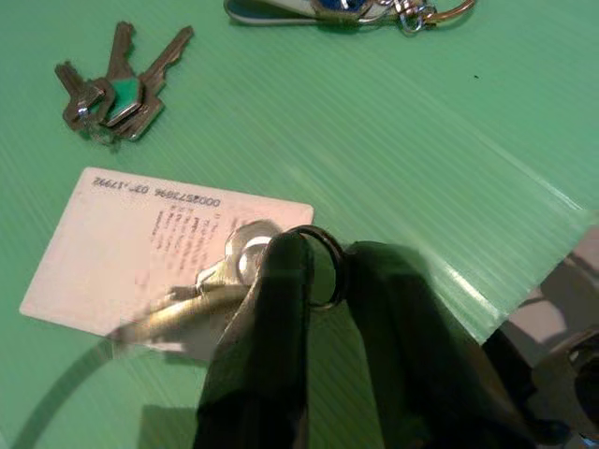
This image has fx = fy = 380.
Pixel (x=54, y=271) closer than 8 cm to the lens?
nope
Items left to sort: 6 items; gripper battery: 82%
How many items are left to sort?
There are 6 items left to sort.
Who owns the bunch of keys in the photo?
Can't tell from the photo
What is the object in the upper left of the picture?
It is a small bunch of metal keys.
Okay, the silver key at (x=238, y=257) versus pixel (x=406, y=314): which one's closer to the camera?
pixel (x=406, y=314)
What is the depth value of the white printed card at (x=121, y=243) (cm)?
11.8
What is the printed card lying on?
A green surface
